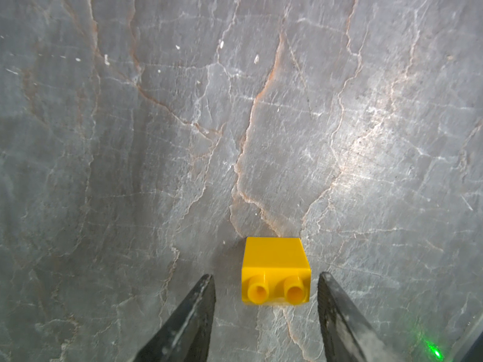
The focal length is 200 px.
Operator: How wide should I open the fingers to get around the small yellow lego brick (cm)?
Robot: Approximately 3.1 cm.
